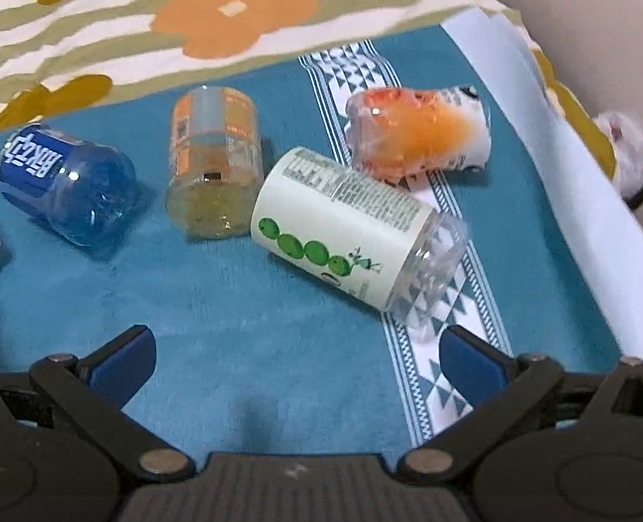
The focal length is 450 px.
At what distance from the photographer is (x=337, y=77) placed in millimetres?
347

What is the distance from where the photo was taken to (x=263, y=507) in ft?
0.165

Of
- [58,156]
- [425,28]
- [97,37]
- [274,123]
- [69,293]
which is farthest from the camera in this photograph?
[97,37]

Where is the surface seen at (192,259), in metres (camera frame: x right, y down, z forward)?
(-0.080, 0.000, 0.275)

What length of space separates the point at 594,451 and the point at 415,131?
229mm

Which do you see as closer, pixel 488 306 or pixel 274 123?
pixel 488 306

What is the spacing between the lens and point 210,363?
0.247 meters

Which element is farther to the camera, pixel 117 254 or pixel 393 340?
pixel 117 254

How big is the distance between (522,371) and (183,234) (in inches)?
9.27

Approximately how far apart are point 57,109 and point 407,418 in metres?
0.674

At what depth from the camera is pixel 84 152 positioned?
23.8 cm

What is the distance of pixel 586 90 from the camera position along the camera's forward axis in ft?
2.400

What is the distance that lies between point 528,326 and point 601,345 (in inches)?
1.91

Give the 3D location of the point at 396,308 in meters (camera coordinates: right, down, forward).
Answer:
(0.038, 0.025, 0.229)

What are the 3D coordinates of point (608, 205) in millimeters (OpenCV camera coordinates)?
(172, -29, 228)

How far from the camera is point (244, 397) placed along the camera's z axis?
0.783 feet

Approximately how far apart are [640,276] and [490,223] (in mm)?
109

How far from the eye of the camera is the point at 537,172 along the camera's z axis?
0.985 feet

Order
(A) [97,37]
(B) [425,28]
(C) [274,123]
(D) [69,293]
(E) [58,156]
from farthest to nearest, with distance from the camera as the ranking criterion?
1. (A) [97,37]
2. (B) [425,28]
3. (C) [274,123]
4. (D) [69,293]
5. (E) [58,156]

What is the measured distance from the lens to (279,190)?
227 millimetres

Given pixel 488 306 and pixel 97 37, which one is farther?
pixel 97 37

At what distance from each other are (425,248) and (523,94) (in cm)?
17.6

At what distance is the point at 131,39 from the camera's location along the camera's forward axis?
2.172 ft
